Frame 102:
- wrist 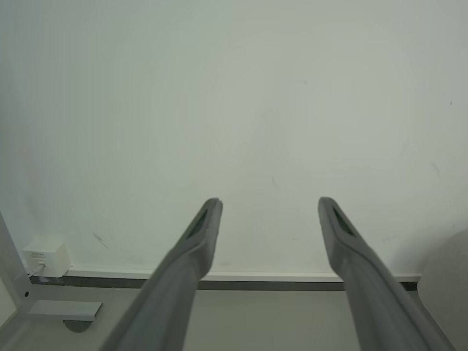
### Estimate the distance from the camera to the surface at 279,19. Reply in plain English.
47 cm or so.

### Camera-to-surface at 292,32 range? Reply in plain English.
It's about 48 cm away.

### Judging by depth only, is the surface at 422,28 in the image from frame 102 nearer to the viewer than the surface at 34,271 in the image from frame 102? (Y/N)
Y

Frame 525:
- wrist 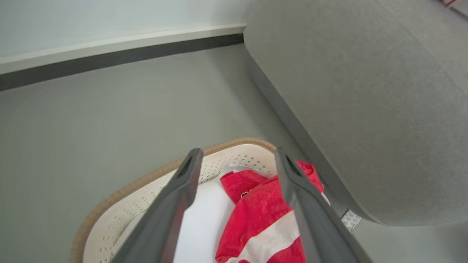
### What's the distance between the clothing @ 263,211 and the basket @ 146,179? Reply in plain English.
17 cm

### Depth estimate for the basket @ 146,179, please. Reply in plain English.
It's about 22 cm away.

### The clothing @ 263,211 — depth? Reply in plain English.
Approximately 27 cm.

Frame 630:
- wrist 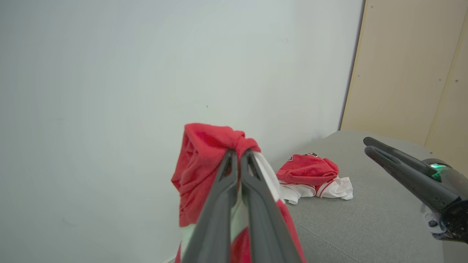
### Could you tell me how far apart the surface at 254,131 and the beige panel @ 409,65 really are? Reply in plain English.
Best guess: 122 cm.

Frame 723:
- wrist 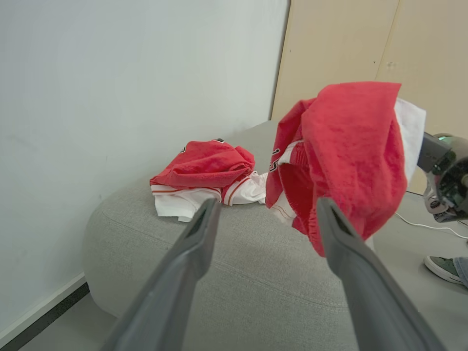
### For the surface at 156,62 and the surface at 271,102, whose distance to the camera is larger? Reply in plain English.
The surface at 271,102 lies farther out.

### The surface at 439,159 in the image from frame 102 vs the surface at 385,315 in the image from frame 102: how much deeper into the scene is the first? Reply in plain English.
Roughly 49 cm farther from the camera.

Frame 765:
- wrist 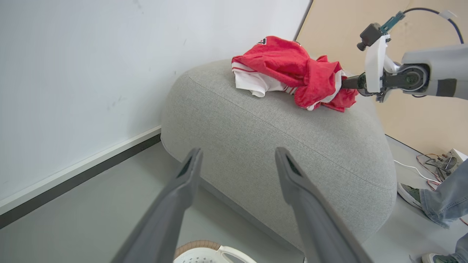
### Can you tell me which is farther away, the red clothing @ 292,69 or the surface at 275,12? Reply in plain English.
The more distant is the surface at 275,12.

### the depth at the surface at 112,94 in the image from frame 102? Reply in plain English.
That's 55 cm.

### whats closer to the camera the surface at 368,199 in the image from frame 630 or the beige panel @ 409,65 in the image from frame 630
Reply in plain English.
The surface at 368,199 in the image from frame 630, by the look of it.

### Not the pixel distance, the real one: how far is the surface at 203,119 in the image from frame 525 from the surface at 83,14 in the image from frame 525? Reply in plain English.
Roughly 31 cm.

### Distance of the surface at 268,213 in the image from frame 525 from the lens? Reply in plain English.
Its depth is about 27 cm.

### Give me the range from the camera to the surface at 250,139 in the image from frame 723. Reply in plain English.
I'd say 80 cm.

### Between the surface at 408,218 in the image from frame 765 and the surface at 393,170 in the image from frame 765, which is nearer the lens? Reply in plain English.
the surface at 393,170 in the image from frame 765

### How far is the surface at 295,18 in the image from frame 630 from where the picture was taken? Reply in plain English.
That's 79 cm.

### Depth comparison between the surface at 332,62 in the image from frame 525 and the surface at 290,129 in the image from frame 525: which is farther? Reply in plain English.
The surface at 290,129 in the image from frame 525 is more distant.

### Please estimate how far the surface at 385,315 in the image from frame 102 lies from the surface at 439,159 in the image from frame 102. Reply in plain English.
Best guess: 70 cm.

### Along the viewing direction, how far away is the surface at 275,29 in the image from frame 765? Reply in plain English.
I'd estimate 100 cm.

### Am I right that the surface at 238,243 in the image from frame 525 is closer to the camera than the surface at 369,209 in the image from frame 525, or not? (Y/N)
Y

